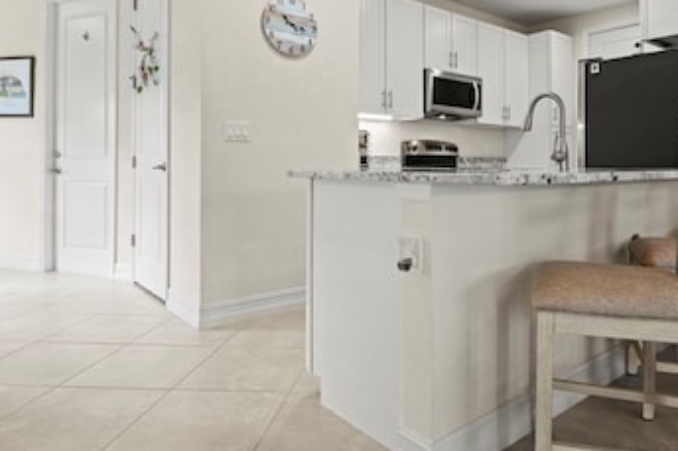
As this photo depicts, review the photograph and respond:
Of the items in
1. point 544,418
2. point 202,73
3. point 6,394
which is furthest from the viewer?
point 202,73

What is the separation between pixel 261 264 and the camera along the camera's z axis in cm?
304

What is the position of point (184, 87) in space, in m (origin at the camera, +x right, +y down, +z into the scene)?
(-0.90, -0.84, 2.90)

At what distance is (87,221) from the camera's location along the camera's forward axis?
4304mm

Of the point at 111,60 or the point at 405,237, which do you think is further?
the point at 111,60

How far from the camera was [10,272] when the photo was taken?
14.7ft

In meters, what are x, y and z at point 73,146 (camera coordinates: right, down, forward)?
(-2.19, -0.71, 4.31)

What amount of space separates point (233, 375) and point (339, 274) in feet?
2.58

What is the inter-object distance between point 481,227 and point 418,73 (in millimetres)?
3101

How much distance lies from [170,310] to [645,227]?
2711 mm

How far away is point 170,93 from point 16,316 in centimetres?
159

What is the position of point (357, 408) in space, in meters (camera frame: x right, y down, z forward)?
(0.08, 0.60, 1.70)

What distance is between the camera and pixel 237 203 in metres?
2.90

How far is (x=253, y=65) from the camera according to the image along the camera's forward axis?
2.83 metres

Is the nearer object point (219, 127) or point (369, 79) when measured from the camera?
point (219, 127)

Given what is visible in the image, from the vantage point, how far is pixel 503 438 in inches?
59.7

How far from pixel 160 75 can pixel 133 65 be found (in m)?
0.63

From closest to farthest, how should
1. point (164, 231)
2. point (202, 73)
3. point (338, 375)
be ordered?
point (338, 375), point (202, 73), point (164, 231)

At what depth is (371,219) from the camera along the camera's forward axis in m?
1.55

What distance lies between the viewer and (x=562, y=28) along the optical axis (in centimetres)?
496

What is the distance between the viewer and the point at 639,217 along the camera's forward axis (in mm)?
1935

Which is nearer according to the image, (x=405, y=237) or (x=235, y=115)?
(x=405, y=237)

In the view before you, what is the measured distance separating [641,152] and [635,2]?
8.14 ft
